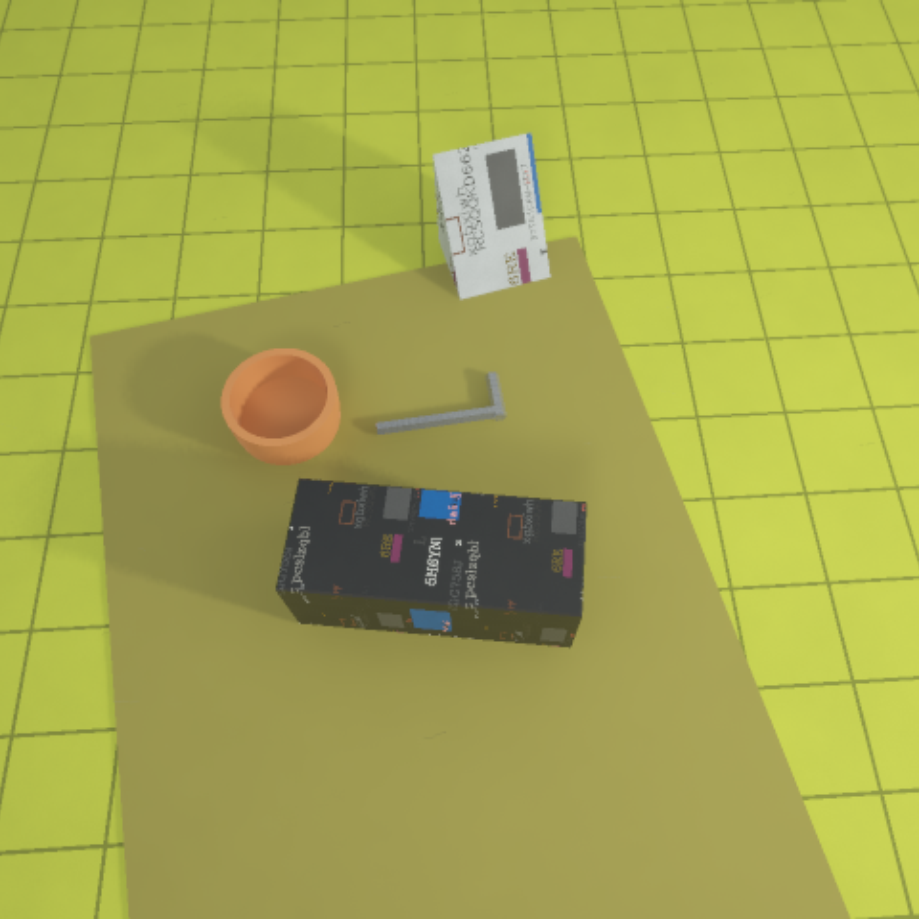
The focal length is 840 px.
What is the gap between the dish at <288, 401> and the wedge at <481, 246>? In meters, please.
0.079m
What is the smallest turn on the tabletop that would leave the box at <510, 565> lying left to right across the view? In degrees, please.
6 deg
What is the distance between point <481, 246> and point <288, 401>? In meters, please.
0.119m
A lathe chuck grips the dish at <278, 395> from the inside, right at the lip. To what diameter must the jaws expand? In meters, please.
0.043m
